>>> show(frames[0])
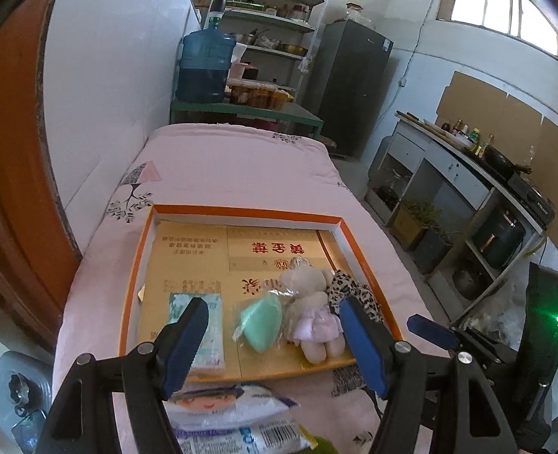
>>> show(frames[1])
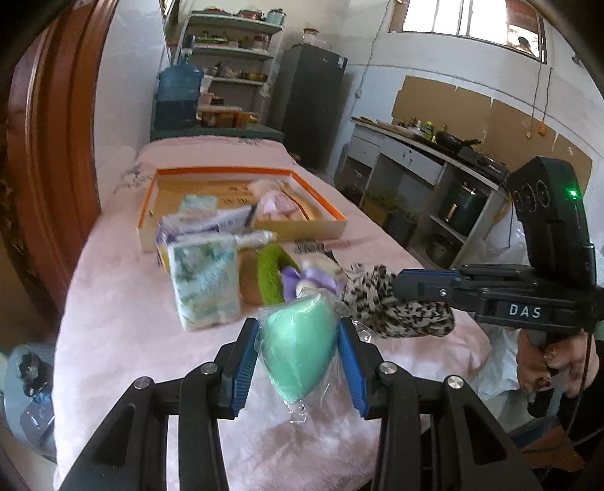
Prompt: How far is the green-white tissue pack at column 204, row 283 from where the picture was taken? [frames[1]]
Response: 17.3 cm

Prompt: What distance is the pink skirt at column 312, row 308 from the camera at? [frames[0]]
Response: 22.6 cm

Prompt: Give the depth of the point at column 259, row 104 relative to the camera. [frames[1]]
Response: 205.7 cm

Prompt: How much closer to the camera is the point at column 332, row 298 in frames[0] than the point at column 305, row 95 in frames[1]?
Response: 169.4 cm

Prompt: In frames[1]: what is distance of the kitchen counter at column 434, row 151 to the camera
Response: 101.2 cm

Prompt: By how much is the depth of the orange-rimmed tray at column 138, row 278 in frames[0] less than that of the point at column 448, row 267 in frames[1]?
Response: 97.9 cm

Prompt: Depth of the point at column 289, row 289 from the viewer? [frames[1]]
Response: 18.3 cm

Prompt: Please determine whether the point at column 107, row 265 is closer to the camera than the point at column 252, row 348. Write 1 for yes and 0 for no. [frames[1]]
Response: 0

